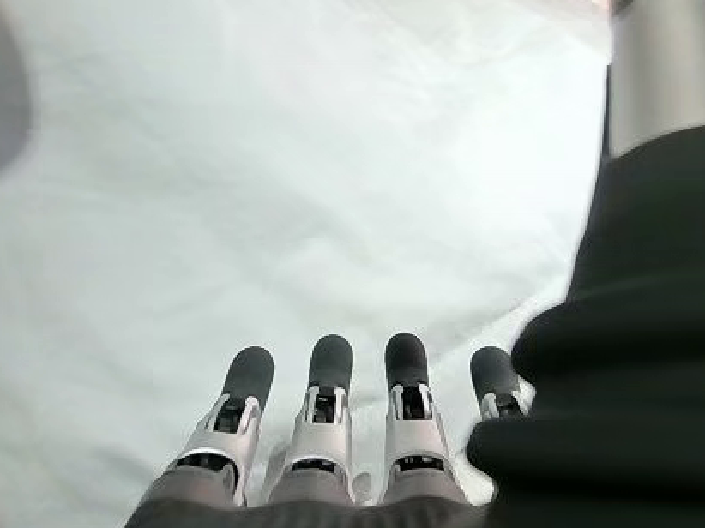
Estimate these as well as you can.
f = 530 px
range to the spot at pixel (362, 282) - 325 mm
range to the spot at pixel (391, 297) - 324 mm
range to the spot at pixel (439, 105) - 489 mm
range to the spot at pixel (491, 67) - 611 mm
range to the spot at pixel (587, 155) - 505 mm
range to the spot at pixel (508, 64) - 636 mm
